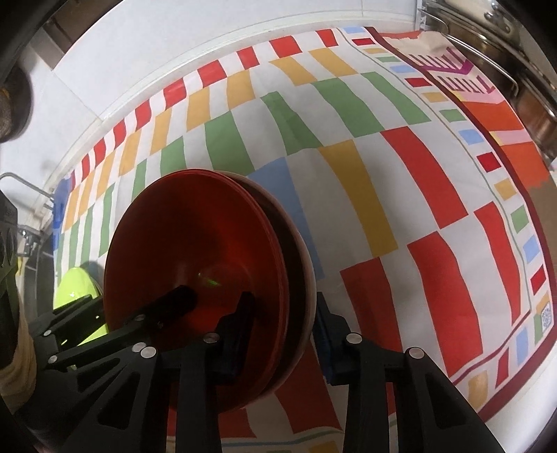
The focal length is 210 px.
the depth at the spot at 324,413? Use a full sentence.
Along the camera's viewing axis, the spot at 324,413 is 11.6 cm out.
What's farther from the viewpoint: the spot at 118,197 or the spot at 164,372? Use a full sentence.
In this photo, of the spot at 118,197 and the spot at 164,372, the more distant one is the spot at 118,197.
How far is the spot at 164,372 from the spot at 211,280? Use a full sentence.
The distance separating the spot at 164,372 and the spot at 211,280 is roughly 8.1 cm.
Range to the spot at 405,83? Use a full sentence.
The camera sees the spot at 405,83 at a depth of 19.3 cm.
